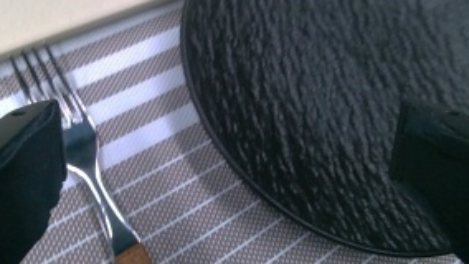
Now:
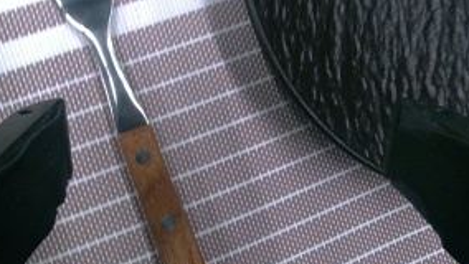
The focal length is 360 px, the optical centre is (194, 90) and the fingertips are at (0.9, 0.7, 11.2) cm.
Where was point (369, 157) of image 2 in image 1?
[335, 233]
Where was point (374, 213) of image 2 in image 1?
out of view
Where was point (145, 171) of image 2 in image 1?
out of view
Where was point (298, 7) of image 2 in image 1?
[245, 121]
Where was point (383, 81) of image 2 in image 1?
[330, 167]
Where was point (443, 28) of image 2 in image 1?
[364, 117]
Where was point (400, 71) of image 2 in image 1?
[341, 157]
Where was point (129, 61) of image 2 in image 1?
[117, 190]
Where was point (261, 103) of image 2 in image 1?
[236, 206]
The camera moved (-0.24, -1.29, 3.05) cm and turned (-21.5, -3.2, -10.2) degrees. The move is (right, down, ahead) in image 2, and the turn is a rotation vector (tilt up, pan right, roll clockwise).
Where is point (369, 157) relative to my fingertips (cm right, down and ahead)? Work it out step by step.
Same point in image 1: (335, 233)
Lens distortion: small
Corrected for the turn = (335, 233) rotated by (21.5, 3.2, 10.2) degrees = (331, 116)
Parallax in y = 116 − 157 = -41 px
Pixels from centre = 116 − 90 = 26 px
Depth = (focal length × move down − pixels from centre × move ahead) ÷ parallax = (360 × (-1.29) − 26 × 3.05) ÷ (-41) = (-464.4 − 79.3) ÷ (-41) = -543.7 ÷ (-41) = 13.3 cm
Right of the camera = (x − centre x) × depth ÷ focal length = (369 − 194) × 13.3 ÷ 360 = 6.5 cm
Down from the camera = (y − centre y) × depth ÷ focal length = (157 − 90) × 13.3 ÷ 360 = 2.5 cm
Offset = (right, down, depth) − fingertips = (6.5, 2.5, 13.3) − (0.9, 0.7, 11.2) = (5.6, 1.8, 2.1) cm
Between the fingers? no
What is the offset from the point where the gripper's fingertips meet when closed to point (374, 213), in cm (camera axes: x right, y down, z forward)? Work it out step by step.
Same point in image 1: out of view, so can't triangulate
Depth by eye ≈ 15.9 cm
Right of the camera = (x − centre x) × depth ÷ focal length = (374 − 194) × 15.9 ÷ 360 = 8.0 cm
Down from the camera = (y − centre y) × depth ÷ focal length = (213 − 90) × 15.9 ÷ 360 = 5.4 cm
Offset = (right, down, depth) − fingertips = (8.0, 5.4, 15.9) − (0.9, 0.7, 11.2) = (7.1, 4.7, 4.7) cm
Between the fingers? no
